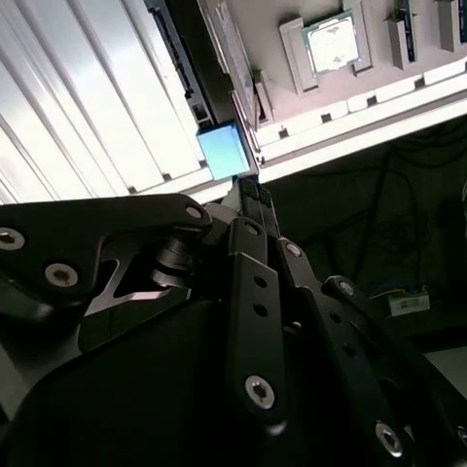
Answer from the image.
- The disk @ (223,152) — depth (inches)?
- 7.7 inches
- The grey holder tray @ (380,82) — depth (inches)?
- 12.4 inches
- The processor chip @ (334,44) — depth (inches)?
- 11.4 inches
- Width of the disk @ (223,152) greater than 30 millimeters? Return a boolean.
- false
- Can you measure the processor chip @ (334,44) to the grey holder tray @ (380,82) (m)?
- 0.055 meters
